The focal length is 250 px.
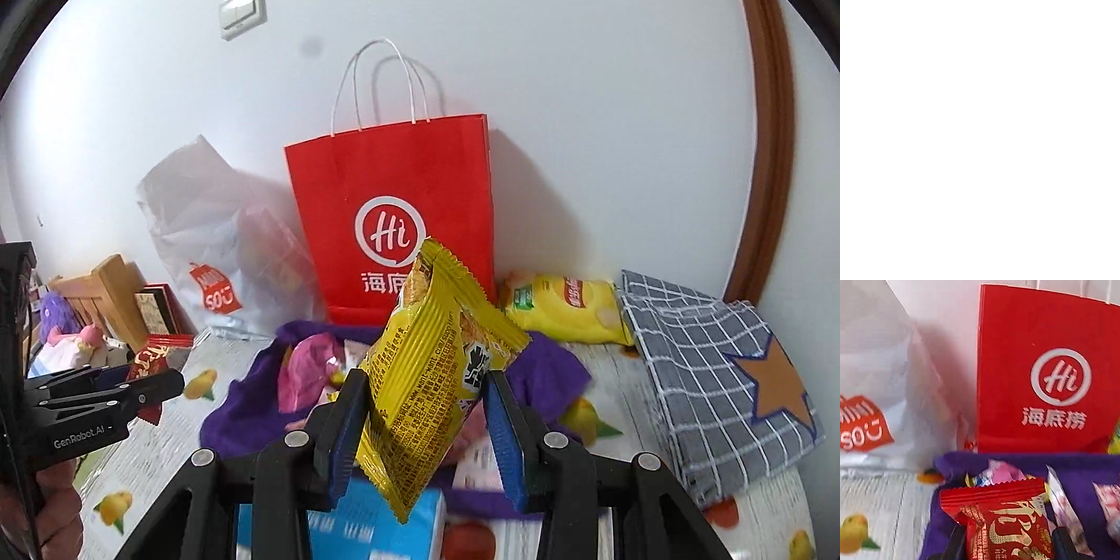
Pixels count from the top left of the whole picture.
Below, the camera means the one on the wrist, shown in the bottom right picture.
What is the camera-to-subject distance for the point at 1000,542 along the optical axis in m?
0.095

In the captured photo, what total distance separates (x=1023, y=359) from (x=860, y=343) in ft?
0.652

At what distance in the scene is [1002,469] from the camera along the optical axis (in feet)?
0.959

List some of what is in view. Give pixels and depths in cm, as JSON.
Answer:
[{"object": "white Miniso plastic bag", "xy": [851, 383], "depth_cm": 26.1}, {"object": "red paper bag", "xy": [1055, 370], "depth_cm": 32.2}, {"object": "fruit-print bedsheet", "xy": [851, 512], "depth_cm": 30.2}, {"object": "purple cloth", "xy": [1095, 472], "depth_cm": 36.6}, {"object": "red snack packet", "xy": [1009, 553], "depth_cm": 9.0}]

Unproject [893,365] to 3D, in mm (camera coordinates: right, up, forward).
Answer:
(-100, 65, 273)

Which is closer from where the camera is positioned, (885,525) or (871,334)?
(871,334)

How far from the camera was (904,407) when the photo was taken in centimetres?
29.9

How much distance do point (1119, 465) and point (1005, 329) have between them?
282 millimetres

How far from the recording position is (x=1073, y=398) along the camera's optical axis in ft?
1.115

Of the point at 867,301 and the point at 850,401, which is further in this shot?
the point at 850,401

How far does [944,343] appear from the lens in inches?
15.77

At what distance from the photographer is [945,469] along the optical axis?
1.061 ft

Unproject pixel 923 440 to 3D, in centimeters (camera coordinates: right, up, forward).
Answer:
(-7.8, -2.6, 33.9)

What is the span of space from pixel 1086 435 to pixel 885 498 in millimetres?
317

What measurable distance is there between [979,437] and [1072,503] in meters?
0.169

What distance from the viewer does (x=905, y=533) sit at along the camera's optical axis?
0.277 metres

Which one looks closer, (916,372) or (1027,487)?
(1027,487)

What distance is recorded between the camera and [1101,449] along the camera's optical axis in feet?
1.259
